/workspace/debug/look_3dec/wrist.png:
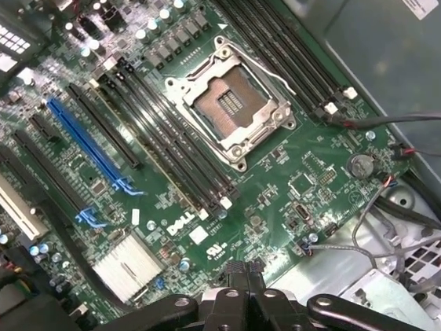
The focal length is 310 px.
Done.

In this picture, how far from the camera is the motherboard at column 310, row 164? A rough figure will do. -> 27 cm.
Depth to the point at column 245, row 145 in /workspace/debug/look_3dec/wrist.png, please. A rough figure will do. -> 27 cm.
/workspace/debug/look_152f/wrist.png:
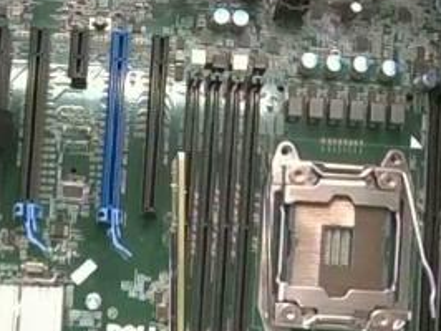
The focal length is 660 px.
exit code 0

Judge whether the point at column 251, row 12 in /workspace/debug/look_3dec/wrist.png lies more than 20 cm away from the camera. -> Yep.
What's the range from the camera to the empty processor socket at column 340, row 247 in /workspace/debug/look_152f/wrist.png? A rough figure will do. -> 34 cm.
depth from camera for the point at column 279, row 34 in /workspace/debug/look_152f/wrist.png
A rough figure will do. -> 35 cm.
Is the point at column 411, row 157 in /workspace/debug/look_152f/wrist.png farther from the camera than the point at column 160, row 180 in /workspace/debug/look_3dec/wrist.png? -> Yep.
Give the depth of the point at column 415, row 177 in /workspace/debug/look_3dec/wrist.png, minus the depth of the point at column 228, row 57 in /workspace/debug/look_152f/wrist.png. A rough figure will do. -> -6 cm.
